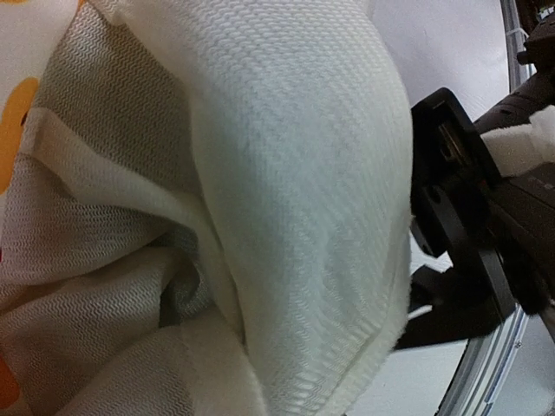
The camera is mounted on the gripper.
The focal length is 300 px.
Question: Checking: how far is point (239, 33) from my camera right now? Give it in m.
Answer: 0.050 m.

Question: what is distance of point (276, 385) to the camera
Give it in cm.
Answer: 6.1 cm.

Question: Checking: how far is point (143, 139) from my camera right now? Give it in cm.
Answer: 7.2 cm.

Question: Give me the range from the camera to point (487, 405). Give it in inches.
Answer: 9.7 in.

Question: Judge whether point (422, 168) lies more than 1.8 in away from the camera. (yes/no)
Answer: Yes.

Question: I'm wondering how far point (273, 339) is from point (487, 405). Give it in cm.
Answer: 40.8 cm.

